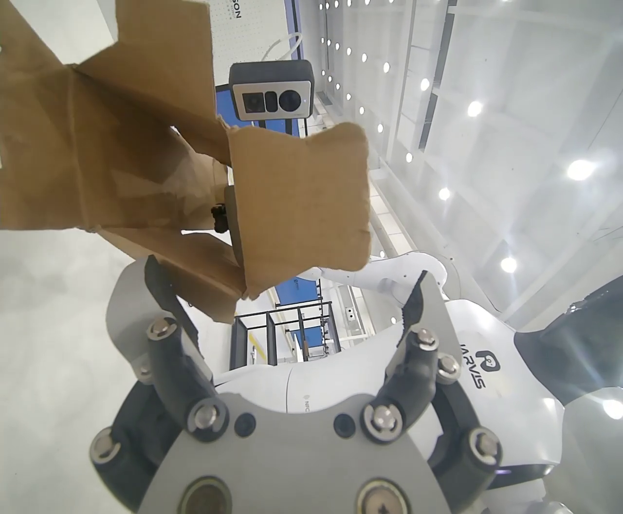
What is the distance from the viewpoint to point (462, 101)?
370.2 cm

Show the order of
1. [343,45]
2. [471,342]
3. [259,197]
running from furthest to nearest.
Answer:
[343,45] > [471,342] > [259,197]

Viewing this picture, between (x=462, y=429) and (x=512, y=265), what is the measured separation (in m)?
4.90

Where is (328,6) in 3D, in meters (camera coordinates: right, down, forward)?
(0.793, -6.500, 5.472)

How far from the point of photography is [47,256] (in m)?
0.23

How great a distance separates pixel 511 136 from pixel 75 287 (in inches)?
189.18

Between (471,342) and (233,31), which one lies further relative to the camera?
(233,31)

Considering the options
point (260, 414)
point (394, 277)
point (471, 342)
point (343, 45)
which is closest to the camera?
point (260, 414)

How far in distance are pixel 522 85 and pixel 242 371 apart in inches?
184.98

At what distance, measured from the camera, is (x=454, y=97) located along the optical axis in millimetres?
3798

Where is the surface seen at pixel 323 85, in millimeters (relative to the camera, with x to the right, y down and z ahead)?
(797, -5439, 7000)

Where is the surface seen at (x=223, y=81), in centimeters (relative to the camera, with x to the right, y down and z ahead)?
(-78.1, -189.3, 235.9)

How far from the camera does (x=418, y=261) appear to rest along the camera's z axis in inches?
20.88

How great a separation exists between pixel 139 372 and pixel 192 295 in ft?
0.14

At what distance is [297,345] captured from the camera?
398.2 centimetres

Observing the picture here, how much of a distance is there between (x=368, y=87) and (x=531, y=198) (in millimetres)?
4690

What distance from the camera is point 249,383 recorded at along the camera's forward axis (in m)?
0.49

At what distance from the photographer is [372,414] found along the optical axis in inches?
2.17

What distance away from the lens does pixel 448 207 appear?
14.837 ft

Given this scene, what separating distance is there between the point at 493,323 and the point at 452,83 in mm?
5168

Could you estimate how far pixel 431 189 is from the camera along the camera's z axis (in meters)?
4.85

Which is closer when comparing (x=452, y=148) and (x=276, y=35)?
(x=276, y=35)

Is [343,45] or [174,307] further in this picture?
[343,45]
